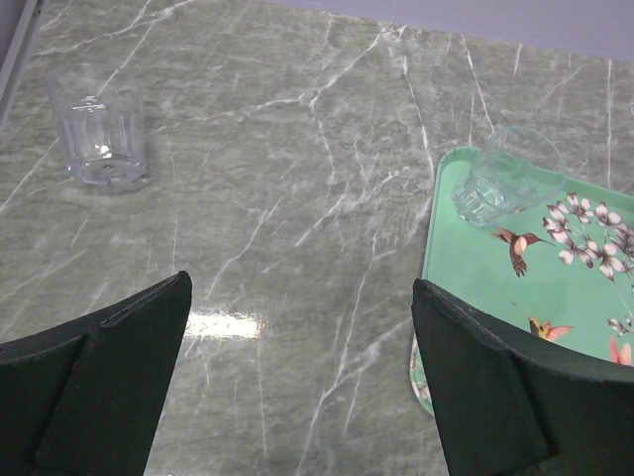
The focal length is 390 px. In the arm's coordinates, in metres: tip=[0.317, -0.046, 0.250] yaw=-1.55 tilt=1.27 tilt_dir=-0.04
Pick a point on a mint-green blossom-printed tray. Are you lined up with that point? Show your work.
Mint-green blossom-printed tray: pixel (551, 272)
Spot straight below the gripper: (266, 351)
Error right in the picture ≈ 0.316 m
Error up in the picture ≈ 0.093 m
Picture right, in the arm's axes = (cos(yaw), sin(yaw)) = (cos(-1.55), sin(-1.55)) = (0.021, -1.000)
Picture up, in the arm's axes = (-sin(yaw), cos(yaw)) = (1.000, 0.021)
Move = error right * picture right + error up * picture up = 0.316 * (0.021, -1.000) + 0.093 * (1.000, 0.021) = (0.100, -0.314) m
Goal = tip + move = (0.317, -0.046) + (0.100, -0.314) = (0.417, -0.360) m
Distance to move = sqrt(0.100^2 + (-0.314)^2) = 0.330 m
Lined up (within 0.02 m)? 0.330 >= 0.02, so no
